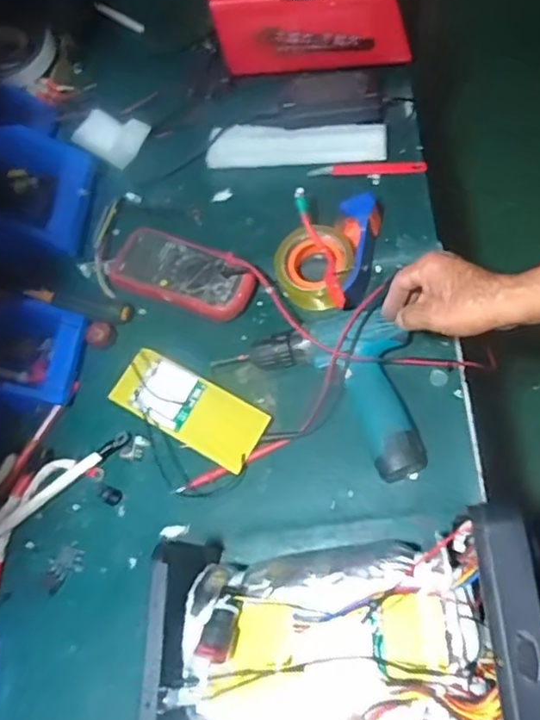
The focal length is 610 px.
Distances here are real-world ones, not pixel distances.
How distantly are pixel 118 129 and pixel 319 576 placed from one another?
663 mm

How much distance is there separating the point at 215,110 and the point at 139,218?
20.6cm

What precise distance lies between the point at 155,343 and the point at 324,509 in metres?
0.296

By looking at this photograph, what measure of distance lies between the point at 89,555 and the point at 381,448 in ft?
1.075

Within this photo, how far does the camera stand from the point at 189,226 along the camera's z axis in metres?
0.892

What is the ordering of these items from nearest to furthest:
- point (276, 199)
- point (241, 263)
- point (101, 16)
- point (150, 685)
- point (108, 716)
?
point (150, 685)
point (108, 716)
point (241, 263)
point (276, 199)
point (101, 16)

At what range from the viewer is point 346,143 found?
842 millimetres

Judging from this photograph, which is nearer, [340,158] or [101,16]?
[340,158]

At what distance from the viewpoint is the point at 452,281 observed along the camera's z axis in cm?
53.2

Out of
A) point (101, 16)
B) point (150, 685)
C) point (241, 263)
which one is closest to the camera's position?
point (150, 685)

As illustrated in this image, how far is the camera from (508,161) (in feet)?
7.177

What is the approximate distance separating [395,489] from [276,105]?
56.7cm

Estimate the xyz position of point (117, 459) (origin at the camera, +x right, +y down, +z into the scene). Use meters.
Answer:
(-0.159, 0.098, 0.764)

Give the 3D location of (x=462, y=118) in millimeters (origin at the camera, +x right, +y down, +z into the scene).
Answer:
(725, -919, 2103)

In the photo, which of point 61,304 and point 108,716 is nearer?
point 108,716

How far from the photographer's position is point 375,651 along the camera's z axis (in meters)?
0.539

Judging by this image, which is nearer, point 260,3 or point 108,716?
point 108,716

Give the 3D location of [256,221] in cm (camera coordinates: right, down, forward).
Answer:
(-1.4, -20.6, 87.9)

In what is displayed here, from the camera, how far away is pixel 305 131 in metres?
0.861

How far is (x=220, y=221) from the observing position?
88.6 centimetres

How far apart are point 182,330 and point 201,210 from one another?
18.5 centimetres

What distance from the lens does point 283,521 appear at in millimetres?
707

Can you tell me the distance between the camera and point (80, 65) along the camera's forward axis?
3.375ft
